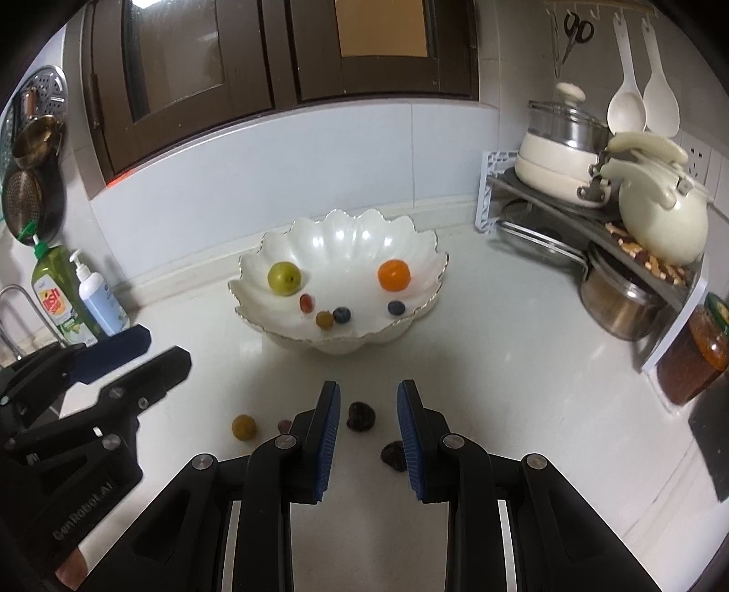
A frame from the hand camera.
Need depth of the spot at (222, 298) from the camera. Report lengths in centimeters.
~43 centimeters
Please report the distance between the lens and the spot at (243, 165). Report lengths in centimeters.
~36 centimeters
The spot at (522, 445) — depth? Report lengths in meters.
~0.22 meters
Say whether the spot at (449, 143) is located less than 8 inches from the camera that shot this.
no
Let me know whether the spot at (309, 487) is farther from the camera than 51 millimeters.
yes
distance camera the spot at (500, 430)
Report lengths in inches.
~9 inches
